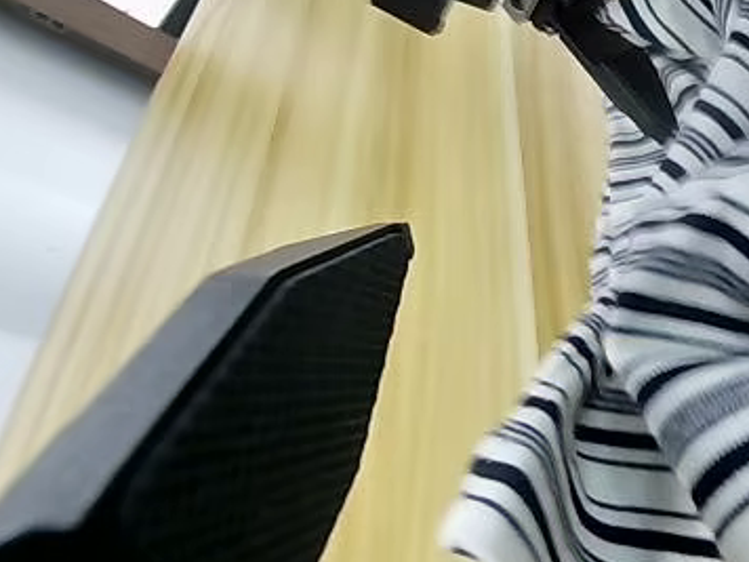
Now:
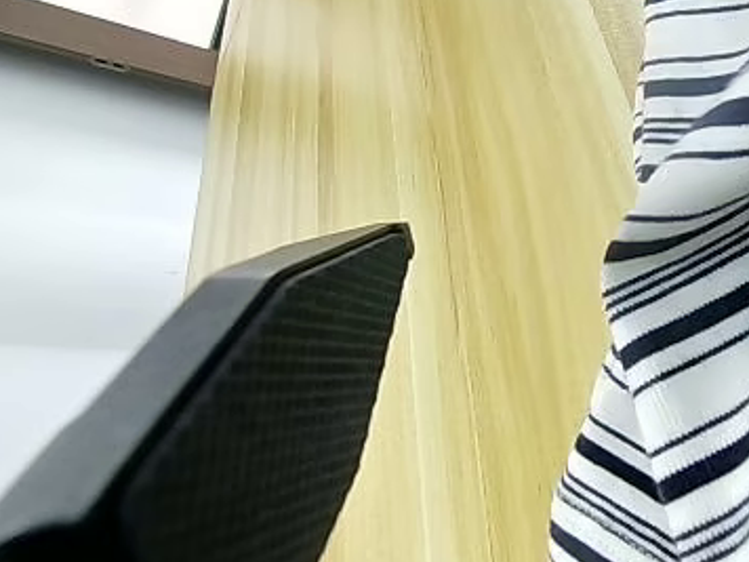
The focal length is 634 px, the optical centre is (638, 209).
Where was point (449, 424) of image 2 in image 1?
hidden
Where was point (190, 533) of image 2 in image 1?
on the gripper
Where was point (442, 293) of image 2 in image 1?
hidden
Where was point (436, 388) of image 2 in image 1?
hidden
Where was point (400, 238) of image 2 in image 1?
on the gripper
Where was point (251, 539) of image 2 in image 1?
on the gripper
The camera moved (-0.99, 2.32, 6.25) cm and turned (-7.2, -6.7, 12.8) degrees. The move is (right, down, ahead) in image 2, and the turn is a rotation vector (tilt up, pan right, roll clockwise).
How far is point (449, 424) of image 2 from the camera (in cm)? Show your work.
In image 1: hidden, so can't triangulate
Estimated depth ~ 24.0 cm
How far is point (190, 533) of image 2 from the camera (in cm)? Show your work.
In image 1: it moves with the camera, so can't triangulate
Estimated depth ~ 5.4 cm
